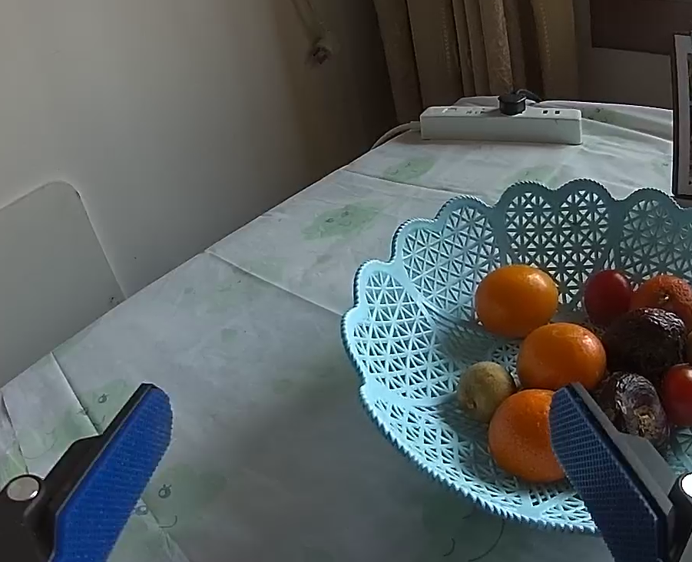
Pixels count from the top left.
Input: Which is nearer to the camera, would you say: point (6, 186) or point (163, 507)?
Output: point (163, 507)
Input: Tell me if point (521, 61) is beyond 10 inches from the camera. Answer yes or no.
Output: yes
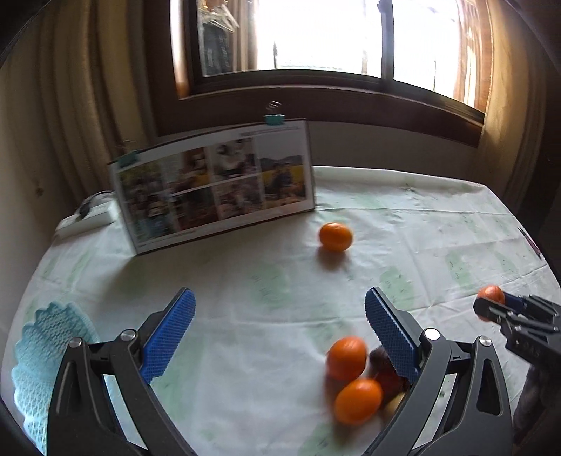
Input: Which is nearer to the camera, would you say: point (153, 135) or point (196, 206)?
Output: point (196, 206)
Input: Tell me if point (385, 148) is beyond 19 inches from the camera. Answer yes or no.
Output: yes
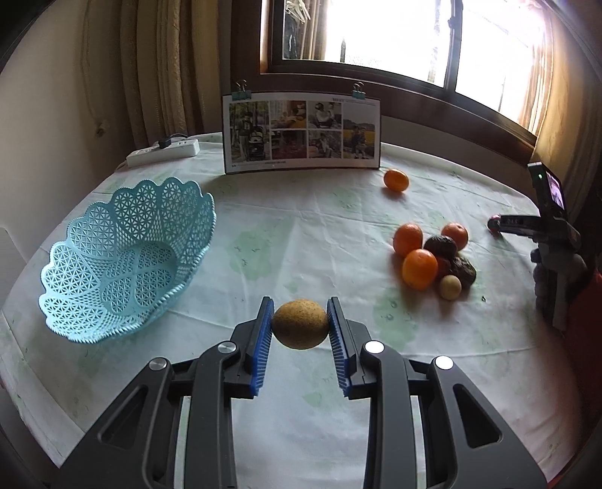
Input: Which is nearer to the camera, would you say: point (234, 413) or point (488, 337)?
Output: point (234, 413)
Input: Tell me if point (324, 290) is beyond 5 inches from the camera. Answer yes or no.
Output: yes
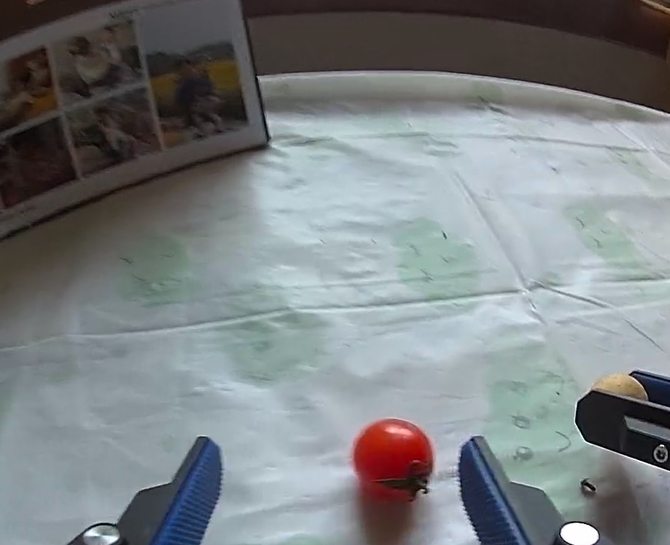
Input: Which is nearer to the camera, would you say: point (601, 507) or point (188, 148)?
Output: point (601, 507)
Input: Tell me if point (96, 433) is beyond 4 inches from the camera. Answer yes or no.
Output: yes
